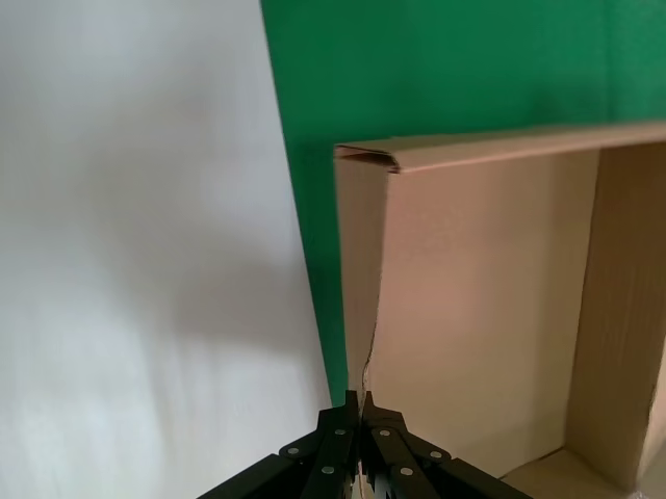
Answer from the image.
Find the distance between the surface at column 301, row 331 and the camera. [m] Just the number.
0.257
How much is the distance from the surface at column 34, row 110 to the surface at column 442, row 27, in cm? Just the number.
24.9
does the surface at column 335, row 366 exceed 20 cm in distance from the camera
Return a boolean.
True
